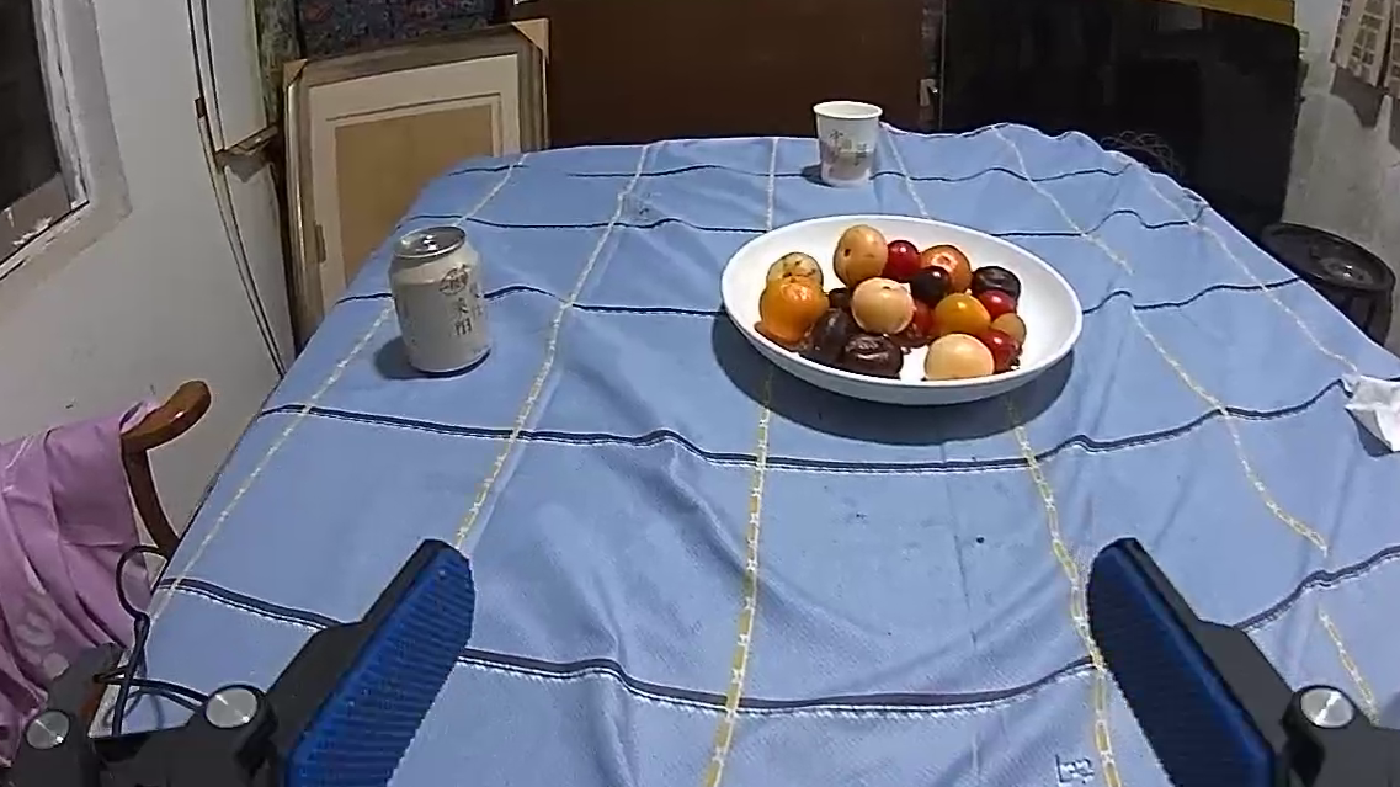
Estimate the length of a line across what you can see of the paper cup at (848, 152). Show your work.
Real size ≈ 9.1 cm
Edges: (848, 101), (848, 184)
Size in pixels = 184 − 101 = 83 px
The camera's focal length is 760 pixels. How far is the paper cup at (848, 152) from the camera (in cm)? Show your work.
Depth = focal length × real size / size in pixels = 760 × 9.1 / 83 = 83.3 cm
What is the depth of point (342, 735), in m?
0.067
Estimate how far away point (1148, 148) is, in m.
1.607
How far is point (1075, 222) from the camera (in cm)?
74.2
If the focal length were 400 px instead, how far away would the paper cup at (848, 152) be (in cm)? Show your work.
Depth = focal length × real size / size in pixels = 400 × 9.1 / 83 = 43.9 cm
